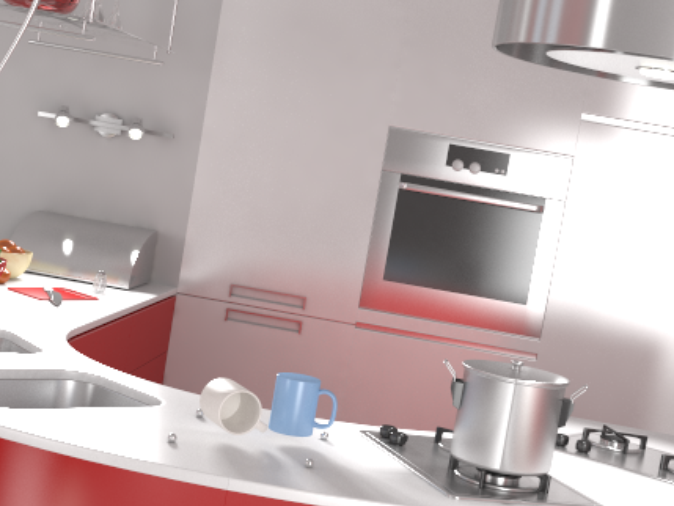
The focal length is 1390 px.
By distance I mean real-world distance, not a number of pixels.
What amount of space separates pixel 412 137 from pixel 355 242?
0.39m

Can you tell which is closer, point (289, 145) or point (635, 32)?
point (635, 32)

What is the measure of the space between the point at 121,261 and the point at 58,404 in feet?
4.97

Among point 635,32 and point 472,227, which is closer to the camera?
point 635,32

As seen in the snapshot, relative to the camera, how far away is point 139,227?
181 inches

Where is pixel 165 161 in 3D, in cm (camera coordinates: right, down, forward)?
(-56, -30, 458)

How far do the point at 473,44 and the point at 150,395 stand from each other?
7.02 feet

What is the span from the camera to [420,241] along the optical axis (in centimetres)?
452

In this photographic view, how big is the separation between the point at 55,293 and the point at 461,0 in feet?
5.24

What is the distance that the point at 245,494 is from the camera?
7.11ft

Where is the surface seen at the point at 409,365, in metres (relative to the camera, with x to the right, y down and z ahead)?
(0.24, 0.37, 4.54)

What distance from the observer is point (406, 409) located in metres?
4.56

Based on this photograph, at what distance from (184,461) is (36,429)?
0.25 meters

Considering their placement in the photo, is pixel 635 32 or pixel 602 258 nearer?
pixel 635 32

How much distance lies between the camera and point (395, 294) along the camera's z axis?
454 cm

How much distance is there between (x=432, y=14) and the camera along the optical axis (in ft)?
14.7

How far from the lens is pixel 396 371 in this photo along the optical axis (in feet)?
14.9

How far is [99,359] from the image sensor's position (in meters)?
3.70

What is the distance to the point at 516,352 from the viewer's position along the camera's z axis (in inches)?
178

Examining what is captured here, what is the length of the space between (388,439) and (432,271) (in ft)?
6.25

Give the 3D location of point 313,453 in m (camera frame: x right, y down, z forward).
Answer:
(-0.04, 0.35, 2.44)
